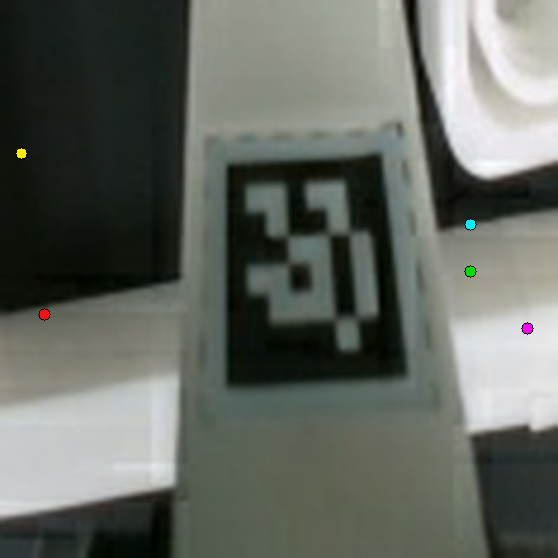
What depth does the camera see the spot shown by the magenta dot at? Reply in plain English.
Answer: The estimated depth of the spot shown by the magenta dot from the camera is 200 mm.
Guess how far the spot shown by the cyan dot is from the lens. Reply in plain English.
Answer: The camera sees the spot shown by the cyan dot at a depth of 224 mm.
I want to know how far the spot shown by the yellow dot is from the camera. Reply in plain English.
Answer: Relative to the camera, the spot shown by the yellow dot sits at a depth of 216 mm.
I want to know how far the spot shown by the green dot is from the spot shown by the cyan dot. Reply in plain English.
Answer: Taking depth into account, the spot shown by the green dot and the spot shown by the cyan dot are 14 mm apart.
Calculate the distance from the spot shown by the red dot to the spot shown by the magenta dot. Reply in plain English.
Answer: The estimated distance from the spot shown by the magenta dot to the spot shown by the red dot is 140 mm.
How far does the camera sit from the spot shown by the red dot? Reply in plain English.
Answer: The distance between the lens and the spot shown by the red dot is 227 mm.
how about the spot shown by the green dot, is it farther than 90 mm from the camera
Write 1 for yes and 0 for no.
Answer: 1
